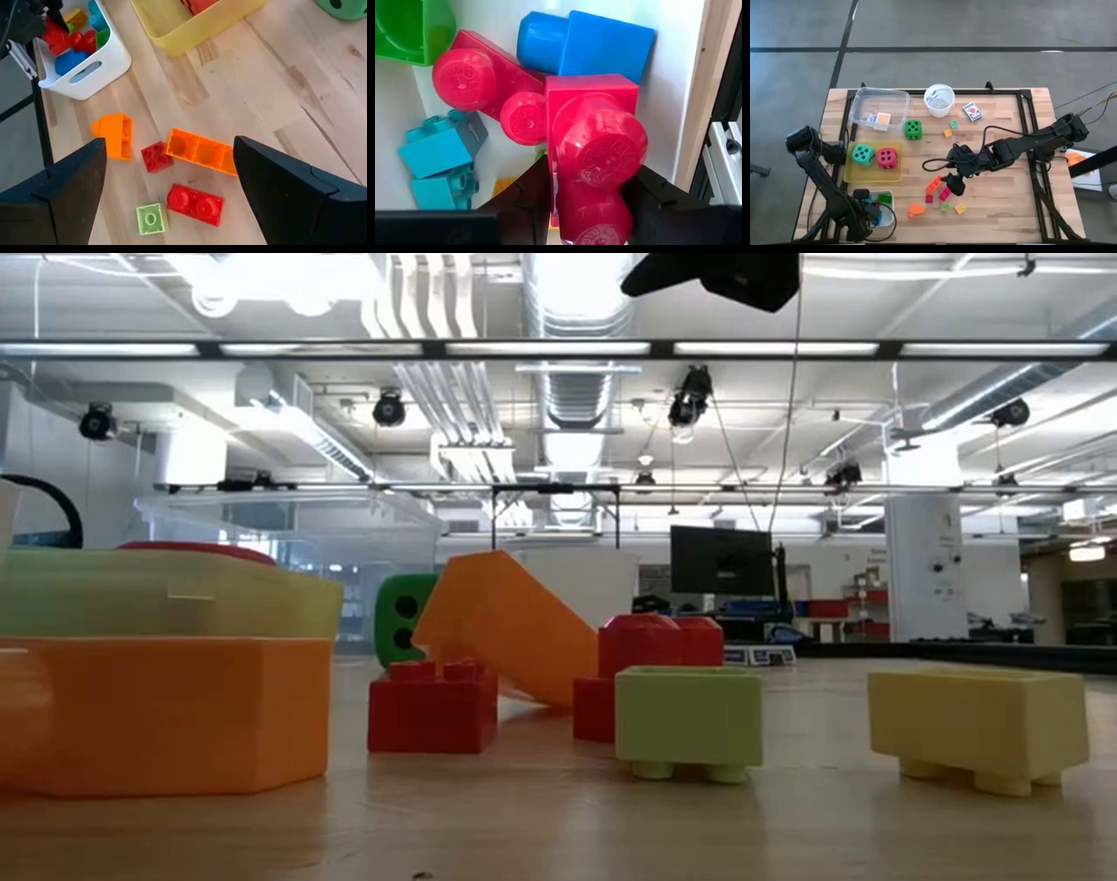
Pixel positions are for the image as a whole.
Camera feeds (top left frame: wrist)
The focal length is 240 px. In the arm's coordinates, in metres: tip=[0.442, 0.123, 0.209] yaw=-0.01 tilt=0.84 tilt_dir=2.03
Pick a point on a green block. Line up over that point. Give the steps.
Green block: pixel (151, 219)
Spot straight below the gripper: (240, 182)
Offset right in the image ≈ -0.105 m
Offset up in the image ≈ -0.041 m
Image right, in the arm's axes = (cos(yaw), sin(yaw)) = (cos(-0.01), sin(-0.01)) = (1.000, -0.010)
Image up, in the arm's axes = (-sin(yaw), cos(yaw)) = (0.010, 1.000)
Move = offset right × image right + offset up × image up = -0.105 × (1.000, -0.010) + (-0.041) × (0.010, 1.000) = (-0.105, -0.040) m
New position = tip + move = (0.442, 0.123) + (-0.105, -0.040) = (0.337, 0.083) m
Distance to move = √((-0.105)² + (-0.040)²) = 0.112 m
Lined up before the move (within 0.02 m)? 0.112 ≥ 0.02, so no
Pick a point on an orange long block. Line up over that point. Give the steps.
Orange long block: pixel (202, 151)
Spot straight below the gripper: (240, 182)
Offset right in the image ≈ -0.032 m
Offset up in the image ≈ 0.032 m
Image right, in the arm's axes = (cos(yaw), sin(yaw)) = (cos(-0.01), sin(-0.01)) = (1.000, -0.010)
Image up, in the arm's axes = (-sin(yaw), cos(yaw)) = (0.010, 1.000)
Move = offset right × image right + offset up × image up = -0.032 × (1.000, -0.010) + 0.032 × (0.010, 1.000) = (-0.032, 0.032) m
New position = tip + move = (0.442, 0.123) + (-0.032, 0.032) = (0.410, 0.155) m
Distance to move = √((-0.032)² + 0.032²) = 0.045 m
Lined up before the move (within 0.02 m)? 0.045 ≥ 0.02, so no
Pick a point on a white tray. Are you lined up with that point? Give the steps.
White tray: pixel (90, 73)
Spot straight below the gripper: (240, 182)
Offset right in the image ≈ -0.187 m
Offset up in the image ≈ 0.157 m
Image right, in the arm's axes = (cos(yaw), sin(yaw)) = (cos(-0.01), sin(-0.01)) = (1.000, -0.010)
Image up, in the arm's axes = (-sin(yaw), cos(yaw)) = (0.010, 1.000)
Move = offset right × image right + offset up × image up = -0.187 × (1.000, -0.010) + 0.157 × (0.010, 1.000) = (-0.185, 0.159) m
New position = tip + move = (0.442, 0.123) + (-0.185, 0.159) = (0.257, 0.282) m
Distance to move = √((-0.185)² + 0.159²) = 0.244 m
Lined up (within 0.02 m)? 0.244 ≥ 0.02, so no
